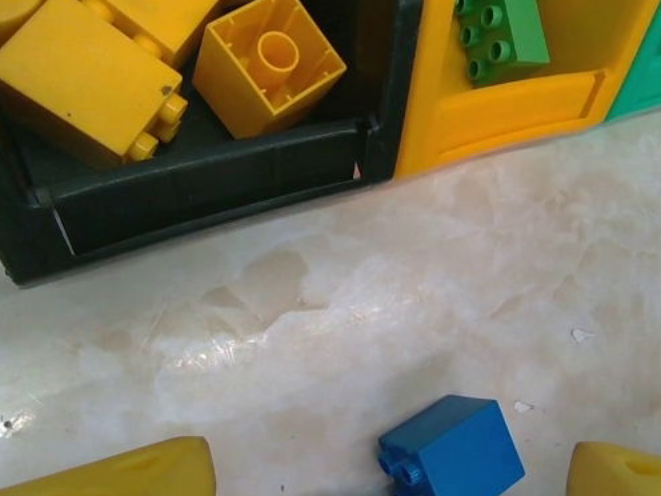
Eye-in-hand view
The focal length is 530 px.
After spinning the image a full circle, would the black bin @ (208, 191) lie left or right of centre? left
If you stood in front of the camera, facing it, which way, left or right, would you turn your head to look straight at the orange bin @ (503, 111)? left
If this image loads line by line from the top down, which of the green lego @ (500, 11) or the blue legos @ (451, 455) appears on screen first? the green lego
